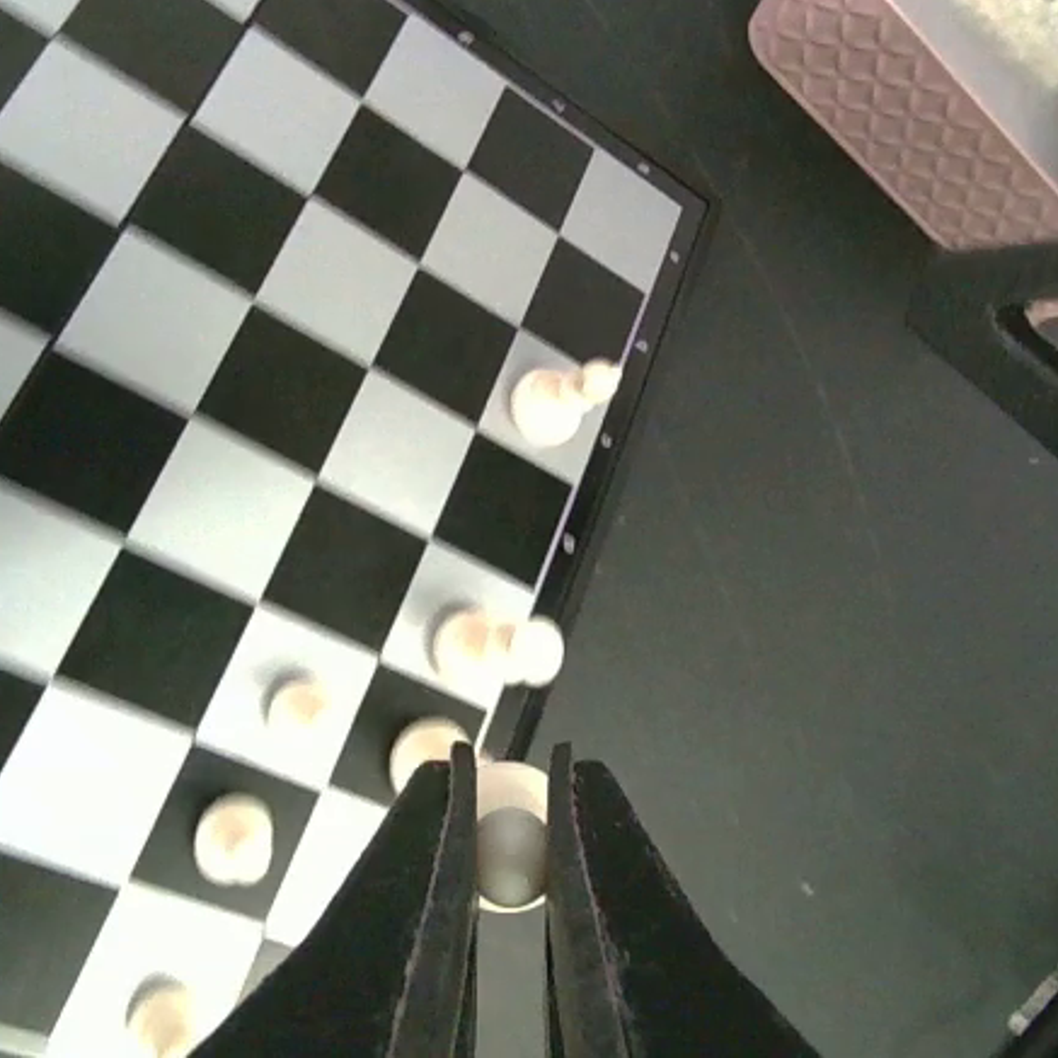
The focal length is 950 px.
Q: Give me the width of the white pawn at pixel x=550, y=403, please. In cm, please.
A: Roughly 1.8 cm
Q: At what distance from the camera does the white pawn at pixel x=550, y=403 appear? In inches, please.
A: Roughly 9.7 in
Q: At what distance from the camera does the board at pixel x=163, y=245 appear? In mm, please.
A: Roughly 215 mm
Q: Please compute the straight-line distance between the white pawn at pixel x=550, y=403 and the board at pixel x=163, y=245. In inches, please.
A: Roughly 4.0 in
